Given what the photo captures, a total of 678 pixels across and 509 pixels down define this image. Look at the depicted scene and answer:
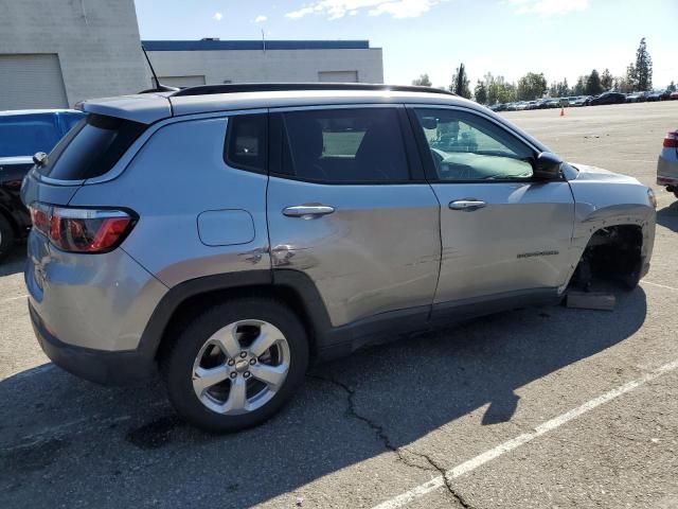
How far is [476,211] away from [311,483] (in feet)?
6.30

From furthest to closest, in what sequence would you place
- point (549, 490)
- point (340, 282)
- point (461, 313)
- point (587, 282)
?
point (587, 282) → point (461, 313) → point (340, 282) → point (549, 490)

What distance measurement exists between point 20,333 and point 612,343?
15.7 feet

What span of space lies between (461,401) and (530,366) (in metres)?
0.70

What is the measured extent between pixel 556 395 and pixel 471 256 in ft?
3.28

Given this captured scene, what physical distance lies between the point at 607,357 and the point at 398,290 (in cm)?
165

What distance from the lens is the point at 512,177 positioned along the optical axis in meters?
3.62

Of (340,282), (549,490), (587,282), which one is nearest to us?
(549,490)

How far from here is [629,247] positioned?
4.59m

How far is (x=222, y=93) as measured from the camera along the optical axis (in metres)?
2.93

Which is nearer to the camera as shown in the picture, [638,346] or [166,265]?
[166,265]

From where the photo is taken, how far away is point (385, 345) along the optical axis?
3.94 metres

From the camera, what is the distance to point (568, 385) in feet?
10.8

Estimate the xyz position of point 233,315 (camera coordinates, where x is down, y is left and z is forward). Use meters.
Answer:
(0.32, 0.55, 2.72)

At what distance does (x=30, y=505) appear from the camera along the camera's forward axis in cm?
241

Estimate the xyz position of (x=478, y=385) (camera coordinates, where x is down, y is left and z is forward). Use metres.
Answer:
(0.84, -0.90, 3.34)

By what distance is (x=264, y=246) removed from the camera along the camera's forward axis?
270 centimetres

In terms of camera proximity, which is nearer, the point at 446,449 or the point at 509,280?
the point at 446,449

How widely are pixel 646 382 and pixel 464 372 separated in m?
1.13

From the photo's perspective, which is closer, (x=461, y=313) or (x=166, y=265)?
(x=166, y=265)

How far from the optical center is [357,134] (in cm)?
321

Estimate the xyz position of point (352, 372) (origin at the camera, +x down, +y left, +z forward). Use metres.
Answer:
(0.82, -0.09, 3.57)

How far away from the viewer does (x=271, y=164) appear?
283 centimetres
